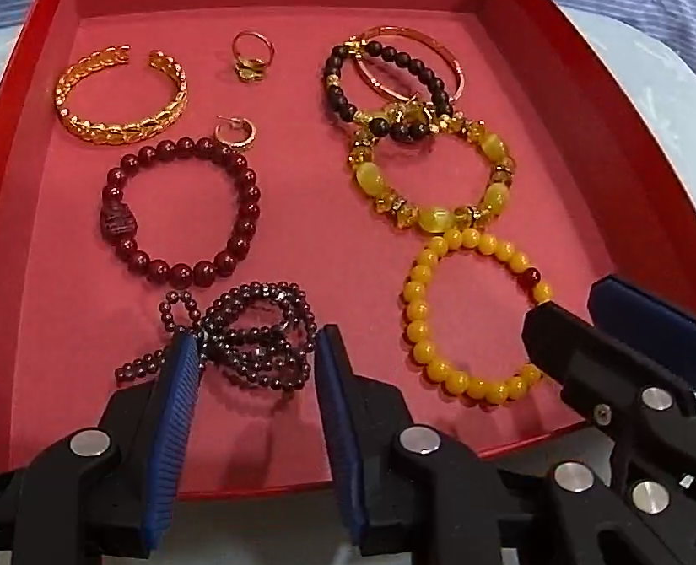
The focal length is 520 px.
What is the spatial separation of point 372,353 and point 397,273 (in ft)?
0.11

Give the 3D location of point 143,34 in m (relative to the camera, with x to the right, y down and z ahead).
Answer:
(-0.100, -0.123, 0.223)

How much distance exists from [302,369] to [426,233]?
0.238 feet

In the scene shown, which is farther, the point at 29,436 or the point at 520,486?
the point at 29,436

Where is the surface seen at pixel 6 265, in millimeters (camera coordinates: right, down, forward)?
(-108, -3, 139)

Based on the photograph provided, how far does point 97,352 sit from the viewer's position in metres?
0.15

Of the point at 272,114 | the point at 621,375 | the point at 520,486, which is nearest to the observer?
the point at 520,486

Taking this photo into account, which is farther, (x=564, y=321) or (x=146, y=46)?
(x=146, y=46)

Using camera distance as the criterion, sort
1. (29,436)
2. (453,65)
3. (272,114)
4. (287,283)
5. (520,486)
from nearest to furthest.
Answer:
(520,486) → (29,436) → (287,283) → (272,114) → (453,65)

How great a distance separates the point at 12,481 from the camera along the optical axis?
6.6 centimetres

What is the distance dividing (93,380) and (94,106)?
0.404ft

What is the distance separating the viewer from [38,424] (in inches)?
5.22

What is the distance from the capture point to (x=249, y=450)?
0.14 metres

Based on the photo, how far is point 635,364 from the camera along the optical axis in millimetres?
104

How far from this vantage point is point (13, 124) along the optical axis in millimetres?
146

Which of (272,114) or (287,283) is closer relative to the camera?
(287,283)

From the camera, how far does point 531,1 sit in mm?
228

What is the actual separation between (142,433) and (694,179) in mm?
299

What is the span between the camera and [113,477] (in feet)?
0.23

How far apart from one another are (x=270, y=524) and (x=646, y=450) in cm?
10.0

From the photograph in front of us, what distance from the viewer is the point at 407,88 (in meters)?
0.23

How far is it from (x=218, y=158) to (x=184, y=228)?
0.03m

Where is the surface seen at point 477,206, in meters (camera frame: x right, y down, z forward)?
(0.052, -0.029, 0.202)
